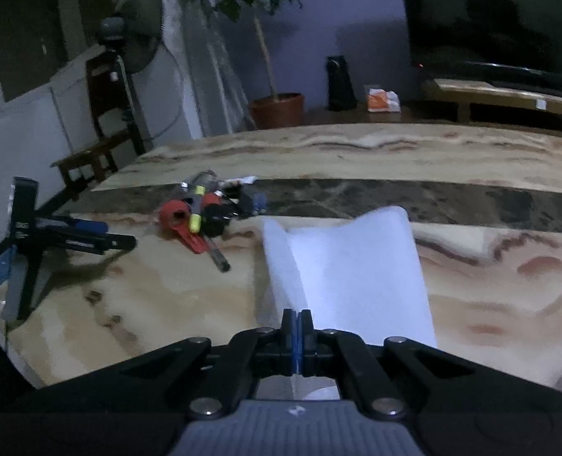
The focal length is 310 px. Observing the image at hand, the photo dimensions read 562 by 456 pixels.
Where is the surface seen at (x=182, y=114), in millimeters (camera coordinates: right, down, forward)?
(-462, -534, 1332)

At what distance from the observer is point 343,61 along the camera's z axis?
118.3cm

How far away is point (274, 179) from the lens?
0.466 metres

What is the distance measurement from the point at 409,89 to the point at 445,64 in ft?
1.128

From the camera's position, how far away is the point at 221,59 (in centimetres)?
125.7

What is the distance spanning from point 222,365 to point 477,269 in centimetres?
24.3

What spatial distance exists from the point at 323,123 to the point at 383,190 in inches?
35.09

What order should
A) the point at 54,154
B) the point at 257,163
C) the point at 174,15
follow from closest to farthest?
the point at 257,163
the point at 174,15
the point at 54,154

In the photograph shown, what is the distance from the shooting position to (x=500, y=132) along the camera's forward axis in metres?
0.491

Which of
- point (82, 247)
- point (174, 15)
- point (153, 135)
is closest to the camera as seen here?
point (82, 247)

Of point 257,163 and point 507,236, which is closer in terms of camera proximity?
point 507,236

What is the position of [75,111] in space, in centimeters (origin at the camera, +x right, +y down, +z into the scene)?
(-160.8, -92.3, 190.0)

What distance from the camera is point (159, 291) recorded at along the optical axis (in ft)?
0.974

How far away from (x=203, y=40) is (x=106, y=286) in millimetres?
1269

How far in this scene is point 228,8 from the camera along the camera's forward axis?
3.497 ft

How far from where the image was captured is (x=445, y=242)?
26.9 centimetres

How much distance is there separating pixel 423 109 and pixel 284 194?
1011 mm

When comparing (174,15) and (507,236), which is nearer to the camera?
(507,236)

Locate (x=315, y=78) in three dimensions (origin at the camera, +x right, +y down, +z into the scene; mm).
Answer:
(168, -771, 1453)

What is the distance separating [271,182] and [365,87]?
1182mm

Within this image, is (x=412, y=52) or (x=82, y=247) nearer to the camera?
(x=82, y=247)

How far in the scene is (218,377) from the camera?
66 millimetres

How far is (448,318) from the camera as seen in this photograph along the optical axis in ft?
0.650
